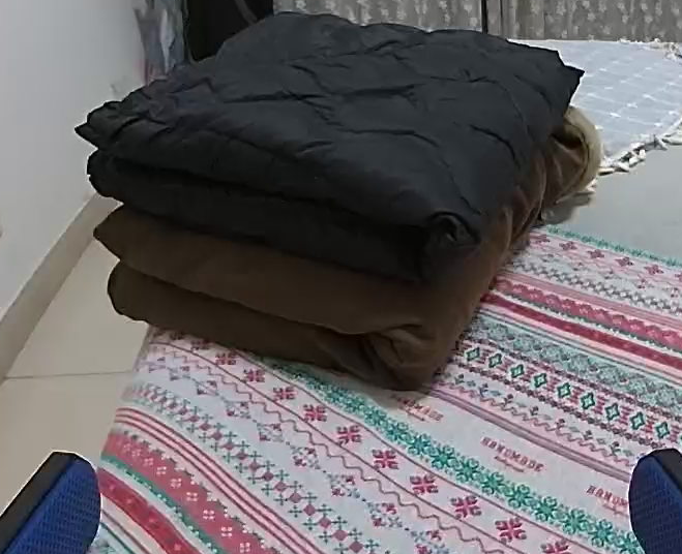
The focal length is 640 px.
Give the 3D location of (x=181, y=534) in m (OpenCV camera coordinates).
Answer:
(-0.095, 0.152, 0.348)

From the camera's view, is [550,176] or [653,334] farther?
[550,176]

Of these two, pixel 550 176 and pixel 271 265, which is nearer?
pixel 271 265

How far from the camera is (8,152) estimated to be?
1376mm

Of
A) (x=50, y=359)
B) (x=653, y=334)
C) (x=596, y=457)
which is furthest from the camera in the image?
(x=50, y=359)

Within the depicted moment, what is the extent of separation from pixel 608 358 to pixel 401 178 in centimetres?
21.8

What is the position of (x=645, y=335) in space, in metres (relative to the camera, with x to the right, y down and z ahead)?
(0.235, 0.046, 0.455)

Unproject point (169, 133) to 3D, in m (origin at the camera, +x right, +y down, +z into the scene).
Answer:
(-0.114, -0.095, 0.406)

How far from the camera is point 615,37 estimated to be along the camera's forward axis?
2.27 meters

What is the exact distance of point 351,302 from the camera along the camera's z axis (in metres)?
0.41

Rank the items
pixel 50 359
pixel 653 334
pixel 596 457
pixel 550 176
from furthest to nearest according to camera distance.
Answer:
1. pixel 50 359
2. pixel 550 176
3. pixel 653 334
4. pixel 596 457

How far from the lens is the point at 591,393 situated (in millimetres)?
416

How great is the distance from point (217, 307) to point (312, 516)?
0.18 m

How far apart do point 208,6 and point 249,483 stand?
83.32 inches

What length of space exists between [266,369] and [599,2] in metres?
2.34

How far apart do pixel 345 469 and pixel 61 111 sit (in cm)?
159.7

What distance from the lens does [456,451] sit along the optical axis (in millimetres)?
388

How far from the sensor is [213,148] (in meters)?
0.39

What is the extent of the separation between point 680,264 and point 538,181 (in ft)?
0.51

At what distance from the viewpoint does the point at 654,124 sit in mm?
854

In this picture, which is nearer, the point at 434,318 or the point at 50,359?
the point at 434,318

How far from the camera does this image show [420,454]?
0.39 meters

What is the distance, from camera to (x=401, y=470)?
37.7cm
